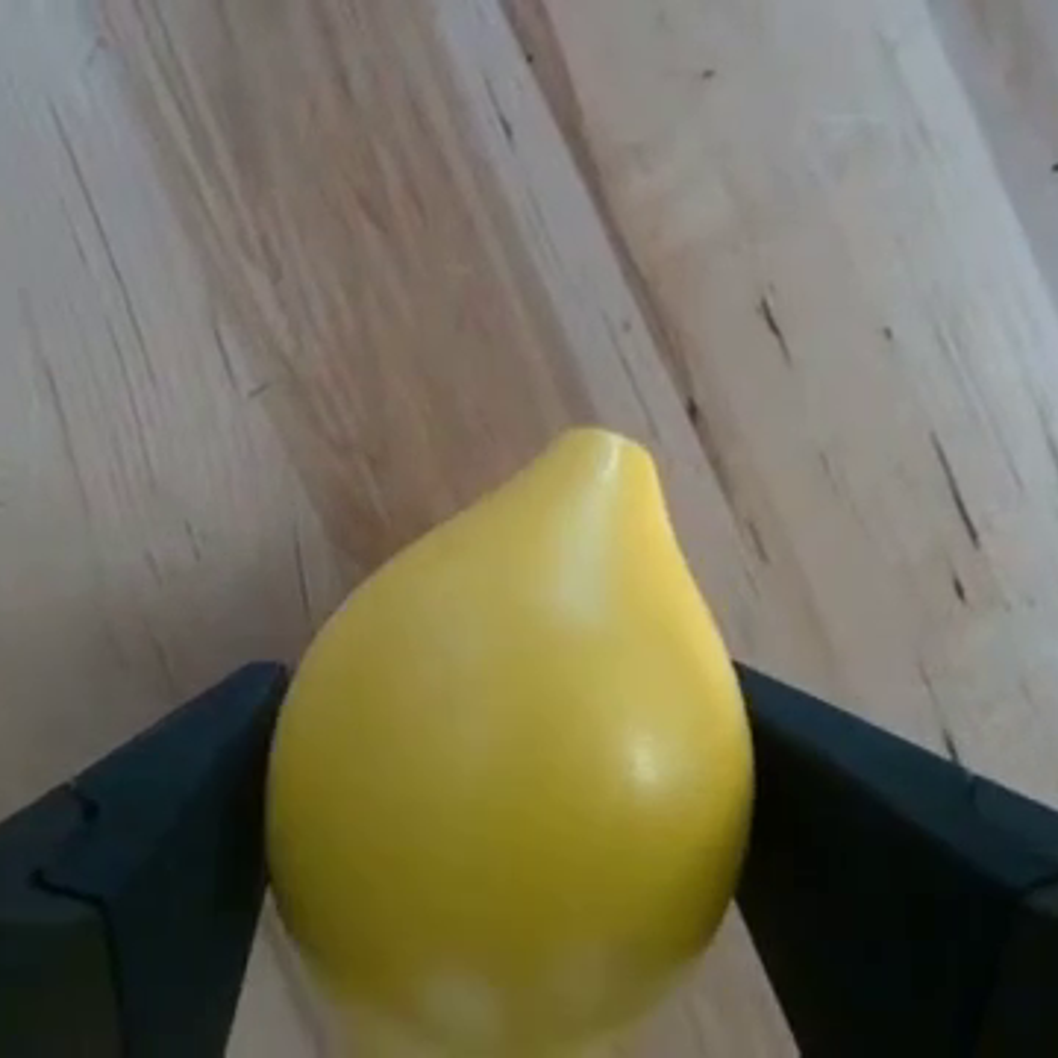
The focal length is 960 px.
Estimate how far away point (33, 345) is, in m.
0.106
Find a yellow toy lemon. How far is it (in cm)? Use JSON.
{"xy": [515, 747], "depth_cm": 7.8}
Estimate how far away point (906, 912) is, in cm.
6.8
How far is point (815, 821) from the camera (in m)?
0.079
